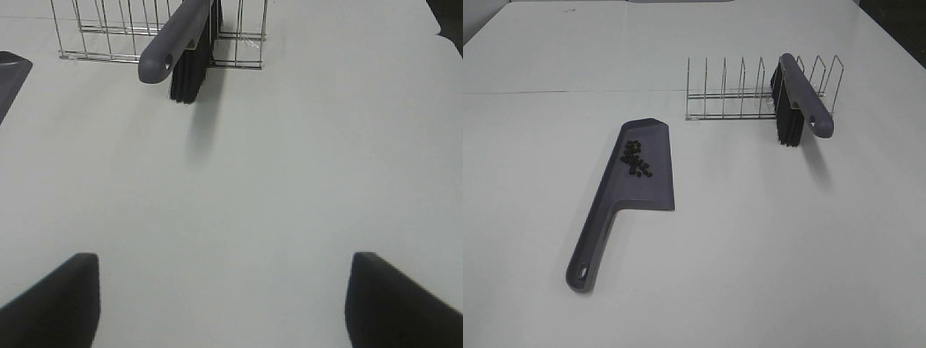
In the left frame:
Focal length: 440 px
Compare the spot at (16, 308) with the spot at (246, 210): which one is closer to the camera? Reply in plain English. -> The closer one is the spot at (16, 308).
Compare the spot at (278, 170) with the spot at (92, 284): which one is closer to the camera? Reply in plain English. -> The closer one is the spot at (92, 284).
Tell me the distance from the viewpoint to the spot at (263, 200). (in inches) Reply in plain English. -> Around 18.0 in.
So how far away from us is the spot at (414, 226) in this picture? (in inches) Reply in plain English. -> Estimated at 17.3 in.
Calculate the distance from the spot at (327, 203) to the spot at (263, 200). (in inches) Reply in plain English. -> Best guess: 2.6 in.
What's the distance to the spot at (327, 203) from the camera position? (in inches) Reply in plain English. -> Approximately 18.0 in.
